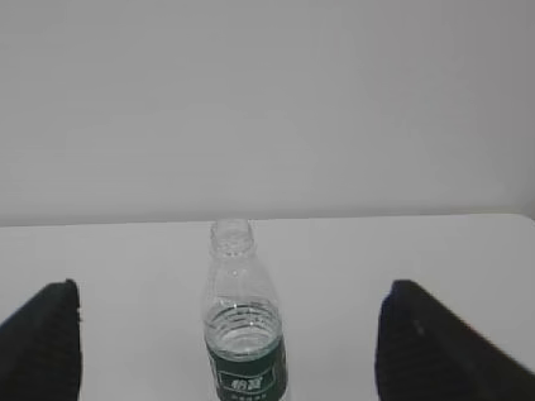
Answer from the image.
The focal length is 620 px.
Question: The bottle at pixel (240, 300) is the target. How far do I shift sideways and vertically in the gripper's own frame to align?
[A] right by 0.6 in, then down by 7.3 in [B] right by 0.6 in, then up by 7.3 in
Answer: [A] right by 0.6 in, then down by 7.3 in

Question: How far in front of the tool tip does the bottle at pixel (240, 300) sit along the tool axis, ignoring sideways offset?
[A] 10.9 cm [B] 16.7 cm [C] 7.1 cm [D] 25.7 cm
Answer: [D] 25.7 cm

